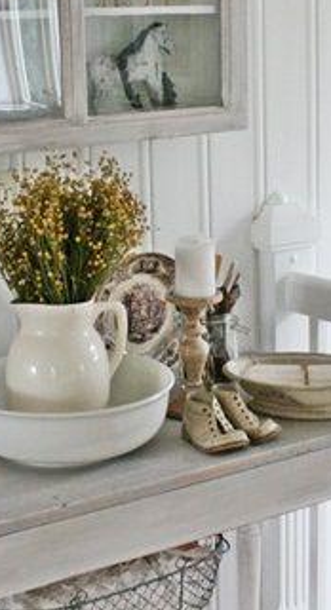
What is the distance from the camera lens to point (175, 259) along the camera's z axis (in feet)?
7.34

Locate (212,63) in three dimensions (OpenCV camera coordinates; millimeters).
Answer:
(81, -420, 2319)

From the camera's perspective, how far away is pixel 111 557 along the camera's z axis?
198cm

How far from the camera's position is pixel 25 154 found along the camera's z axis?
2321 mm

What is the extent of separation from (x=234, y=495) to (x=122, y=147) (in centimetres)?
72

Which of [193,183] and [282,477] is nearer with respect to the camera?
[282,477]

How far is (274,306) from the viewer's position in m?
2.68

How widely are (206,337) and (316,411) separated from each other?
0.86 feet

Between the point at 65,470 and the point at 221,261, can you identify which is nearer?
the point at 65,470

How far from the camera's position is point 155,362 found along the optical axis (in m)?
2.23

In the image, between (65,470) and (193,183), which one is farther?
(193,183)

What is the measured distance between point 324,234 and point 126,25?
0.75 m

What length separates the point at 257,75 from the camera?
8.50 feet

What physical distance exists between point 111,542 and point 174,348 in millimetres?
516

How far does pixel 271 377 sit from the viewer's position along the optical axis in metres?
2.39

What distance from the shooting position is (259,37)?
8.46ft

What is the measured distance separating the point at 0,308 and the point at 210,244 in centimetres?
42

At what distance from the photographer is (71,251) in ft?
6.69

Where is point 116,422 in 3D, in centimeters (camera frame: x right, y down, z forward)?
(-7, 17, 198)

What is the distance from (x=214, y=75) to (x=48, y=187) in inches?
17.8

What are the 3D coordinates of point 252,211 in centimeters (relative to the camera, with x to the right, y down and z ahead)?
(17, -18, 265)
